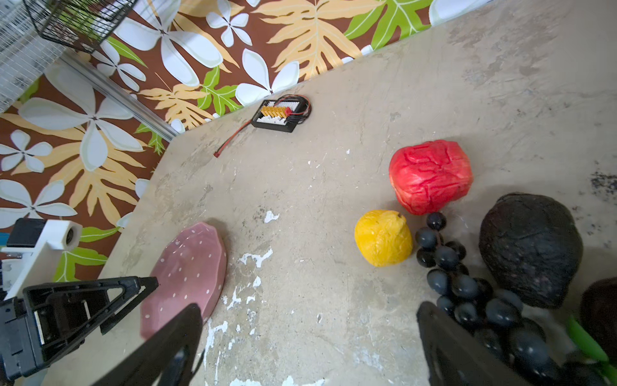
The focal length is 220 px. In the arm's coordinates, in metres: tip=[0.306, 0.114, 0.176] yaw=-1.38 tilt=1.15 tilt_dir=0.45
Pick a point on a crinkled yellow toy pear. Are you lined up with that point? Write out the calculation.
Crinkled yellow toy pear: pixel (382, 229)
Going straight down, the gripper lands at: (390, 339)
Gap right in the picture ~ 0.022 m, after correcting for the viewing angle (in raw pixels, the point is left of the landing spot)
Gap up in the picture ~ 0.082 m
Picture right, in the arm's axes = (cos(yaw), sin(yaw)) = (cos(-1.38), sin(-1.38)) = (0.190, -0.982)
Picture up, in the arm's axes = (-sin(yaw), cos(yaw)) = (0.982, 0.190)
Move = gap right * picture right + gap up * picture up = 0.022 * (0.190, -0.982) + 0.082 * (0.982, 0.190) = (0.085, -0.006) m
Goal = tip + move = (0.306, 0.114) + (0.085, -0.006) = (0.391, 0.108) m
Length of the move = sqrt(0.085**2 + (-0.006)**2) = 0.085 m
Lined up (within 0.02 m)? 0.085 >= 0.02, so no
